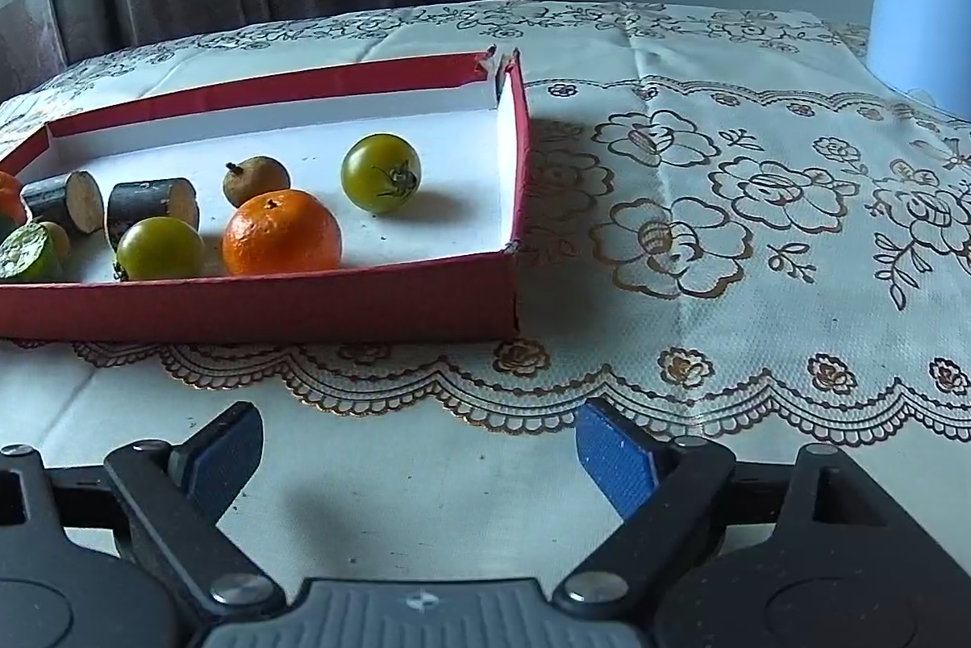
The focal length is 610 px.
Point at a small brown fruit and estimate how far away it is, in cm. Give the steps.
Position in the image: (257, 175)
Edge pixels: (223, 189), (283, 166)
Apparent span = sqrt((283 - 223)^2 + (189 - 166)^2) = 64 px
True span ≈ 3.0 cm
Distance from the camera = focal length * true span / apparent span = 610 * 3.0 / 64 = 28.6 cm
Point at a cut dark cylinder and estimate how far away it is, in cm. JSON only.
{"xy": [172, 198], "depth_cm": 24.1}
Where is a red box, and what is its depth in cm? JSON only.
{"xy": [427, 270], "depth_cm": 17.6}
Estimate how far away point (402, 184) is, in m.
0.25
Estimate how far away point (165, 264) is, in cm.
21.6
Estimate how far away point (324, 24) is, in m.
0.58
